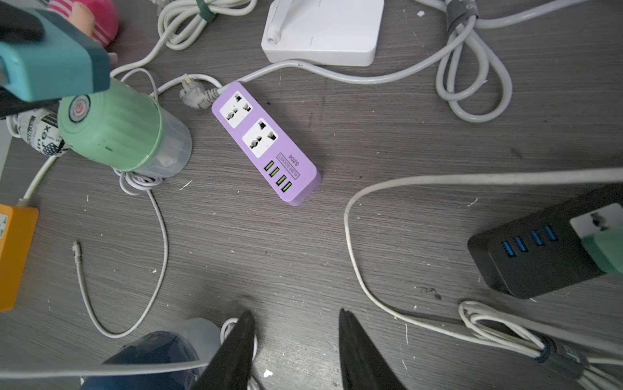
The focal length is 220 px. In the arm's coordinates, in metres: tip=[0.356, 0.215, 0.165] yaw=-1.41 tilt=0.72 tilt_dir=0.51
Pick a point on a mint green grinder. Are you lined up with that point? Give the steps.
Mint green grinder: at (115, 126)
Where the gripper would land if lowered vertically: (340, 276)
Offset right in the image: about -0.198 m
Offset up in the image: about 0.133 m
Image right, in the arm's axes = (cos(yaw), sin(yaw)) = (cos(-1.41), sin(-1.41)) = (0.160, -0.987)
Image up, in the arm's axes = (-sin(yaw), cos(yaw)) = (0.987, 0.160)
Move = offset right * image right + offset up * image up = -0.198 * (0.160, -0.987) + 0.133 * (0.987, 0.160) = (0.100, 0.217) m
Goal = tip + move = (0.356, 0.215) + (0.100, 0.217) = (0.456, 0.432) m
Distance to move = sqrt(0.100^2 + 0.217^2) = 0.239 m
Lined up (within 0.02 m)? 0.239 >= 0.02, so no
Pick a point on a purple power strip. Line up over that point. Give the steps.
Purple power strip: at (286, 168)
Where the gripper would land if lowered vertically: (340, 276)
Offset right in the image: about -0.051 m
Offset up in the image: about 0.105 m
Image right, in the arm's axes = (cos(yaw), sin(yaw)) = (cos(-1.41), sin(-1.41)) = (0.160, -0.987)
Image up, in the arm's axes = (-sin(yaw), cos(yaw)) = (0.987, 0.160)
Move = offset right * image right + offset up * image up = -0.051 * (0.160, -0.987) + 0.105 * (0.987, 0.160) = (0.095, 0.067) m
Goal = tip + move = (0.356, 0.215) + (0.095, 0.067) = (0.451, 0.282) m
Distance to move = sqrt(0.095^2 + 0.067^2) = 0.116 m
Lined up to begin with (within 0.02 m)? 0.116 >= 0.02, so no
